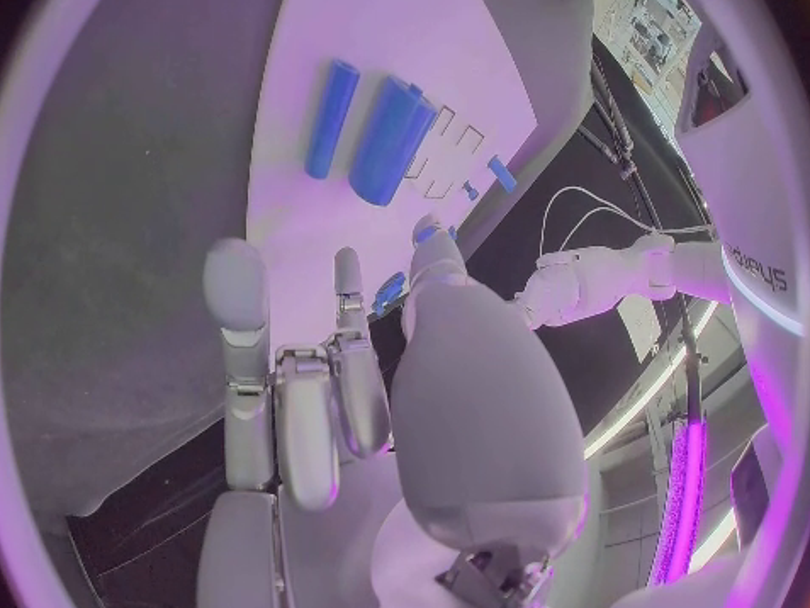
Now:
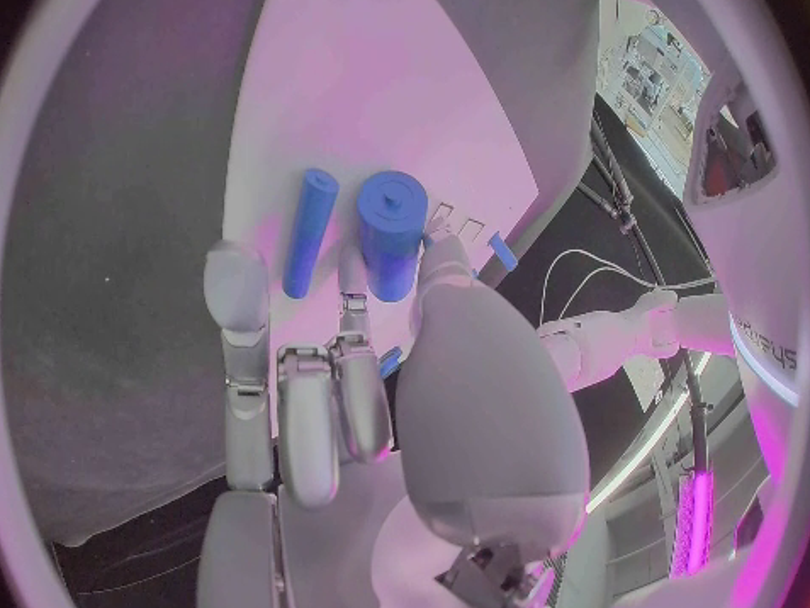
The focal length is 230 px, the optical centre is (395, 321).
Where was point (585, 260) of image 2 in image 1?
[584, 198]
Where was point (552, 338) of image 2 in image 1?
[553, 268]
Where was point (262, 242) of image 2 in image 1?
[289, 124]
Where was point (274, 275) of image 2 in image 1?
[296, 162]
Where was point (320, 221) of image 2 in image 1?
[345, 99]
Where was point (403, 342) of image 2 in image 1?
[407, 265]
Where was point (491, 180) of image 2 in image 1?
[490, 97]
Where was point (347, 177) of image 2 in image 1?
[367, 68]
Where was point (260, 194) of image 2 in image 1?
[293, 78]
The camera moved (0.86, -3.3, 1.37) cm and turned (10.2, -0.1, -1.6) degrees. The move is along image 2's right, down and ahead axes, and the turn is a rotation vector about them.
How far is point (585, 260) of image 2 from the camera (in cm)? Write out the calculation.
Match in image 1: (584, 198)
Lens distortion: too large to triangulate
Depth by eye ≈ 59.7 cm
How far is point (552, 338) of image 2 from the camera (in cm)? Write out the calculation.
Match in image 1: (553, 268)
Lens distortion: too large to triangulate
Depth by eye ≈ 34.9 cm
